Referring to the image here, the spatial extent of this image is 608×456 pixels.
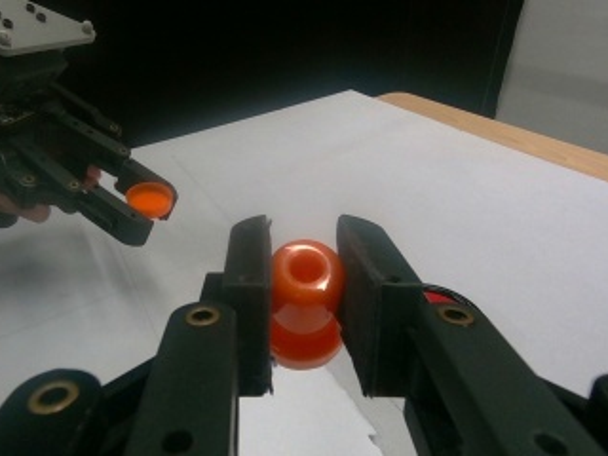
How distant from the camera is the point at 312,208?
1.203 ft

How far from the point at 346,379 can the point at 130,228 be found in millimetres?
144

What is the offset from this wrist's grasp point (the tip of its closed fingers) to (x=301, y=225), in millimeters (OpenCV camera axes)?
(-2, -9, 233)

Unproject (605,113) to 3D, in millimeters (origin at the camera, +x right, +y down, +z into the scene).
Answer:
(972, -373, 1423)

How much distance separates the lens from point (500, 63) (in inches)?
58.13

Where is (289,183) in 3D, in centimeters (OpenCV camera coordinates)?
(-1.5, -4.3, 40.4)

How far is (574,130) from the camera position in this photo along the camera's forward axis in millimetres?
1506

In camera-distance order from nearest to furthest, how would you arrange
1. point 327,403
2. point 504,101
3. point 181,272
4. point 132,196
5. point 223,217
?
point 327,403, point 132,196, point 181,272, point 223,217, point 504,101

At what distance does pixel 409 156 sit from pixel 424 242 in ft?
0.483

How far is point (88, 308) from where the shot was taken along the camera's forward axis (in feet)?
0.893

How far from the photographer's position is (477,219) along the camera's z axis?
343 millimetres

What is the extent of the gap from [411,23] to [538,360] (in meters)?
1.073

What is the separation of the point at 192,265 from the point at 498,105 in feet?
5.443

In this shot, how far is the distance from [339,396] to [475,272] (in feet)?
0.448

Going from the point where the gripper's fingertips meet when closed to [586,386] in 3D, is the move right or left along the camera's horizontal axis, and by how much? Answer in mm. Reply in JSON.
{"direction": "right", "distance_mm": 143}

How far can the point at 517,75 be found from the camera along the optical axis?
1561mm

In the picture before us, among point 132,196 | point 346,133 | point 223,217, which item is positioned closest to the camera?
point 132,196

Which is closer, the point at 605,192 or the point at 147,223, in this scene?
the point at 147,223

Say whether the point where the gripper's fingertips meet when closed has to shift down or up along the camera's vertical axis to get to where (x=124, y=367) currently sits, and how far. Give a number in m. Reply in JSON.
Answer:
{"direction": "down", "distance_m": 0.076}

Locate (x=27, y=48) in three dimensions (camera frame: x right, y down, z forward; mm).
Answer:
(-131, -86, 184)

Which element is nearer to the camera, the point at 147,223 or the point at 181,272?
the point at 147,223

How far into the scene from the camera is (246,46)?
0.741 metres

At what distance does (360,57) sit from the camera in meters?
0.984

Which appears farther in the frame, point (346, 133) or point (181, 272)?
point (346, 133)

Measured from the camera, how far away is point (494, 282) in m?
0.284

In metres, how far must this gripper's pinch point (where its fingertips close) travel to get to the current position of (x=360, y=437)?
0.130

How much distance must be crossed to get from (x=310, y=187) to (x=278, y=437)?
0.795 ft
